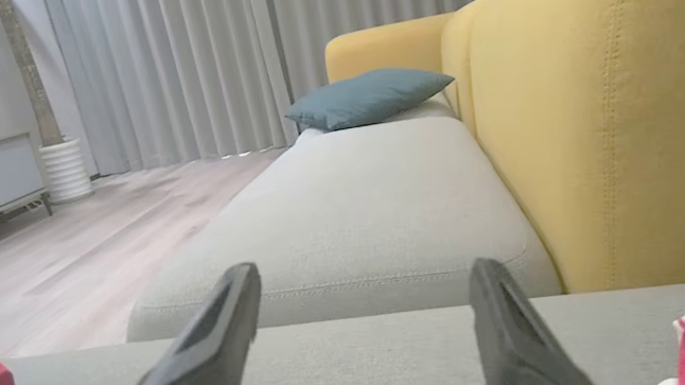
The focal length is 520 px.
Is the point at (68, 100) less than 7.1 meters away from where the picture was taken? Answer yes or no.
Yes
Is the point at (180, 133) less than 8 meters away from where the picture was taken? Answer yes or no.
Yes
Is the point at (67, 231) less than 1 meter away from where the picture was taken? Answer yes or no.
No
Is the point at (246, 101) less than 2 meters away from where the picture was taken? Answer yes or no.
No
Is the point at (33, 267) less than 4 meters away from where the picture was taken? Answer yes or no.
Yes
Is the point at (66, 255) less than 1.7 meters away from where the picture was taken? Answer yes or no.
No
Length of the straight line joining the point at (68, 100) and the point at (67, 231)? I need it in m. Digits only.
1.66
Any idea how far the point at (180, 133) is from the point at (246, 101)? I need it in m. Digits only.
0.57
